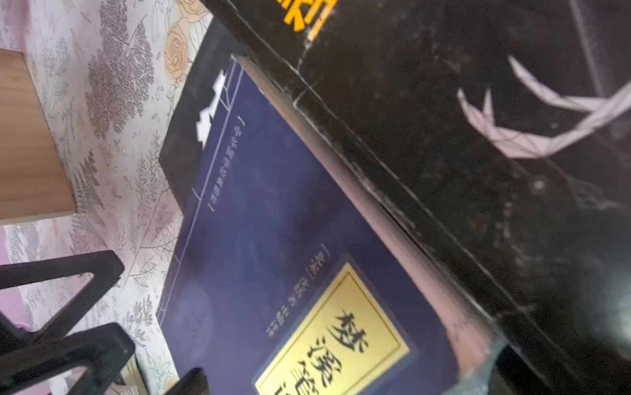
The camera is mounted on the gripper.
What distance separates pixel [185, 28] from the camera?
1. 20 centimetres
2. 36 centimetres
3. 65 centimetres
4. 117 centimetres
1. 20 centimetres
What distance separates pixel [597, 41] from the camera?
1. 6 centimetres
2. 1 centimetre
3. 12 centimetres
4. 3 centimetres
1. 6 centimetres
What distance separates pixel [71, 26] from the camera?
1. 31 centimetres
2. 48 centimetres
1. 31 centimetres
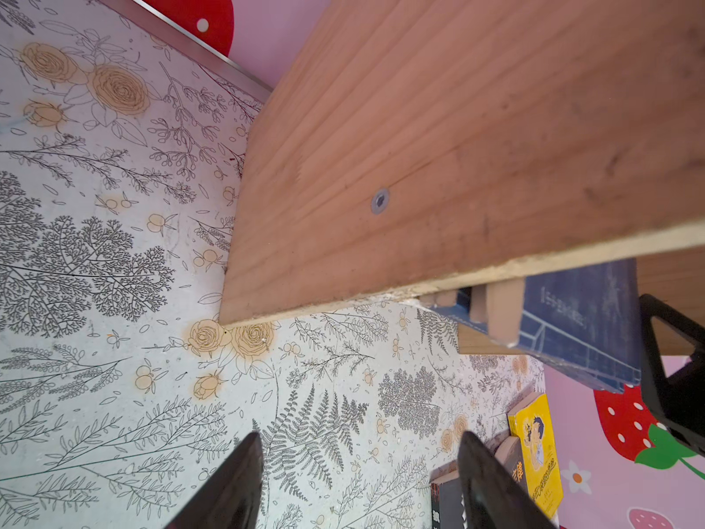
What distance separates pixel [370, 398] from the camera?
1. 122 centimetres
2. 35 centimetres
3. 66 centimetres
2. 35 centimetres
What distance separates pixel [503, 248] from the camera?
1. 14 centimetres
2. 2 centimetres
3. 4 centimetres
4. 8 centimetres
4. 8 centimetres
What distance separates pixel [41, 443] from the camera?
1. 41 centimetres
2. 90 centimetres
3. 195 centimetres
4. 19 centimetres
4. 19 centimetres
